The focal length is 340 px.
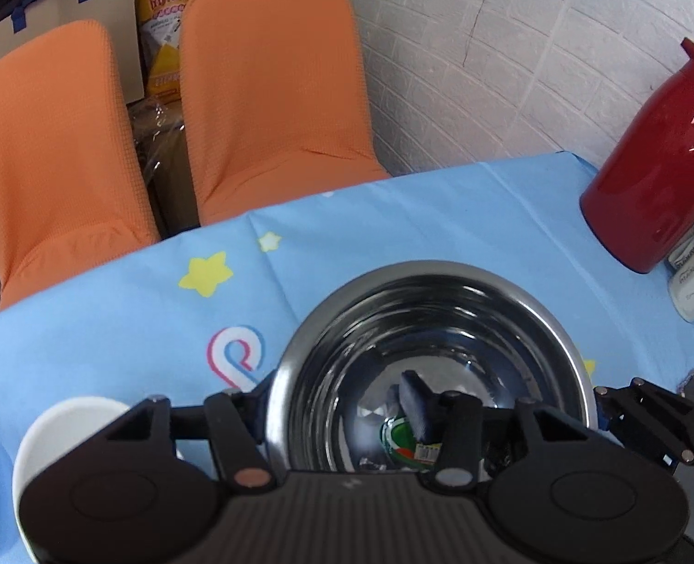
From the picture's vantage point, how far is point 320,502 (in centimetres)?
5.3

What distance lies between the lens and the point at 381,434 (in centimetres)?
14.6

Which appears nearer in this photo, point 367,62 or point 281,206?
point 281,206

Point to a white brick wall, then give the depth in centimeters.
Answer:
[506,70], 46.2 centimeters

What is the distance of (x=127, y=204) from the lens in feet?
1.61

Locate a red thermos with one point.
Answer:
[658,172]

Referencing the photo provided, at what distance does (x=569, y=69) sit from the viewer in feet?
1.18

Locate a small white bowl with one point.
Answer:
[63, 425]

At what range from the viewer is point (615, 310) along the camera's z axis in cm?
25.4

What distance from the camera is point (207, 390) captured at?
176 millimetres

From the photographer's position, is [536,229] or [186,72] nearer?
[536,229]

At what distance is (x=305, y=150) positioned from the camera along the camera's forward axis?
673 mm

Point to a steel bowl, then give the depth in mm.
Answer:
(436, 319), 156 mm

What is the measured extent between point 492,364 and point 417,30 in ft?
2.43

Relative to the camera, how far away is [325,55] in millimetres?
559

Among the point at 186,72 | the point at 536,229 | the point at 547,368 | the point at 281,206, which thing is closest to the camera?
the point at 547,368

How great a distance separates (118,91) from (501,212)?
1.900 ft

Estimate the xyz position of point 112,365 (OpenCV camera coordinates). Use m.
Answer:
(-0.146, 0.050, 0.172)

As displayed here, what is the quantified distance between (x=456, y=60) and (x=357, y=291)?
0.64m

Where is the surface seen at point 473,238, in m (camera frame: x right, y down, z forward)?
(0.106, -0.037, 0.273)

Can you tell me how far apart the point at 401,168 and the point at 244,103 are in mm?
444
